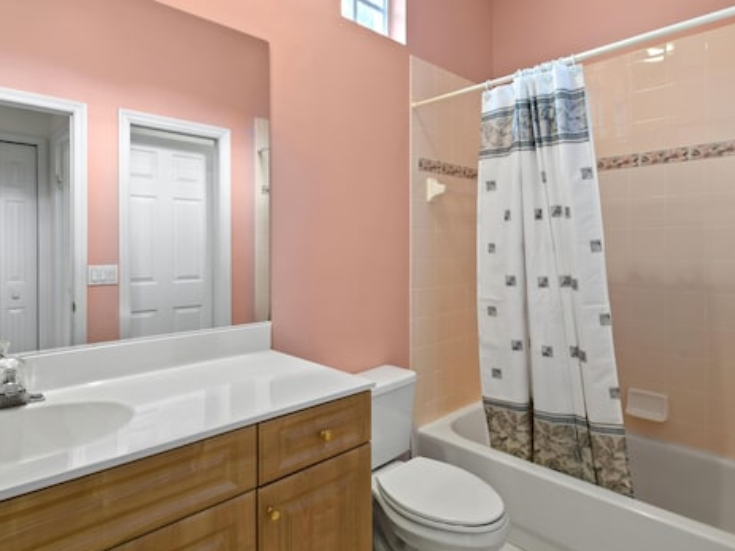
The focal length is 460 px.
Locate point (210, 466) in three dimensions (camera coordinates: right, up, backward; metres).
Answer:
(-0.32, -0.38, -0.92)

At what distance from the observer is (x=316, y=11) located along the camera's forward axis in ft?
5.68

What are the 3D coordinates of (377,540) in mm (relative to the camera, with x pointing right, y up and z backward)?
(30, -1006, -1776)

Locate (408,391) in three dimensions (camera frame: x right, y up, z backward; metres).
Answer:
(0.16, -0.47, -1.91)

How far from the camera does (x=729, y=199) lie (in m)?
2.01

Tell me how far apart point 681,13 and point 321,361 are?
219 cm

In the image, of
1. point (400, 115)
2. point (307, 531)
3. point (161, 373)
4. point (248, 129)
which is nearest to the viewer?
point (307, 531)

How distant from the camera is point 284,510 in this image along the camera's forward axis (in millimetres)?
1062

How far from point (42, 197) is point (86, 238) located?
0.15 m

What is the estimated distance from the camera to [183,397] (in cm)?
111

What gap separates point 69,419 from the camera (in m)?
1.06

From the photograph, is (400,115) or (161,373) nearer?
(161,373)

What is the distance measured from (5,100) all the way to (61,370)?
2.27 feet

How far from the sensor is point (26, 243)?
113 cm

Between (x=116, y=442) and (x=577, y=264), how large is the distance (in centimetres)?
153

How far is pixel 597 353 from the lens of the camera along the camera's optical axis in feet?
5.53

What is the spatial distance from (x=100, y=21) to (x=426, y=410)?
1985 mm

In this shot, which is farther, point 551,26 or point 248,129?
point 551,26

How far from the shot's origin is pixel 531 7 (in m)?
2.52

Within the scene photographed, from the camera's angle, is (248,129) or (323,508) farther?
(248,129)

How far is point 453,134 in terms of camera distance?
236 centimetres

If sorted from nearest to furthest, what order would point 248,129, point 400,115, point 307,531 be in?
point 307,531
point 248,129
point 400,115

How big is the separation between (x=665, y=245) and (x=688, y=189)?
258mm
